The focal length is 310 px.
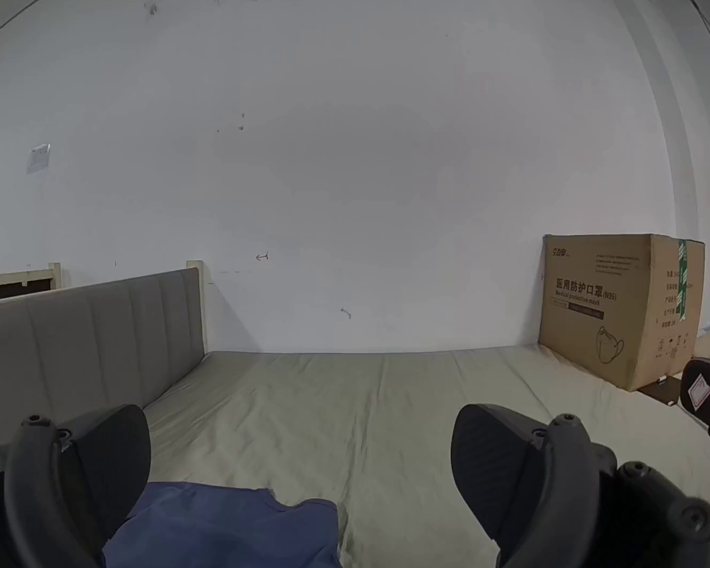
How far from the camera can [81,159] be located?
1.026 meters

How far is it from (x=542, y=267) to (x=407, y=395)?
904 mm

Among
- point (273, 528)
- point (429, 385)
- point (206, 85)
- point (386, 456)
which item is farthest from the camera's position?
point (206, 85)

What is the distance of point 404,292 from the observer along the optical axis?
1223mm

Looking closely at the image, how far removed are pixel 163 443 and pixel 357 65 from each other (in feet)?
4.851

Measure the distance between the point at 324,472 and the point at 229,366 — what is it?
2.107ft

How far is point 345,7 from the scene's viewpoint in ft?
3.435

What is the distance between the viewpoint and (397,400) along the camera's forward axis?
82.7 centimetres

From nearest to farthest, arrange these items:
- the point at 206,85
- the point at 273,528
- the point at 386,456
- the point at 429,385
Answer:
the point at 273,528 < the point at 386,456 < the point at 429,385 < the point at 206,85

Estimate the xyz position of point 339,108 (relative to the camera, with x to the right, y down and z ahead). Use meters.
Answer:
(-0.041, -0.714, 1.110)

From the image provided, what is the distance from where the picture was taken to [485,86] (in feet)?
3.721

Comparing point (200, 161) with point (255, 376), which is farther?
point (200, 161)

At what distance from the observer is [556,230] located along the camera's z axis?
1245 millimetres

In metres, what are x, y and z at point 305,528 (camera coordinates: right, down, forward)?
(-0.057, 0.377, 0.370)

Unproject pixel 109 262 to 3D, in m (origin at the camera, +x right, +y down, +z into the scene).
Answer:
(-1.140, -0.095, 1.108)

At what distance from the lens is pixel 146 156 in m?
1.067

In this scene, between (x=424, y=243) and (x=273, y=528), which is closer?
(x=273, y=528)

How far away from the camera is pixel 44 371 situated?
33.2 cm

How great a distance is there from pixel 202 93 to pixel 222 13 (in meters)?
0.502

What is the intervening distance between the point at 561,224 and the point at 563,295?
347 mm

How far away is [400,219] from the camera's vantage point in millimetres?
1185

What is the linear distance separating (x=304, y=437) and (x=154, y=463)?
1.081ft

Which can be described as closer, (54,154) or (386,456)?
(386,456)
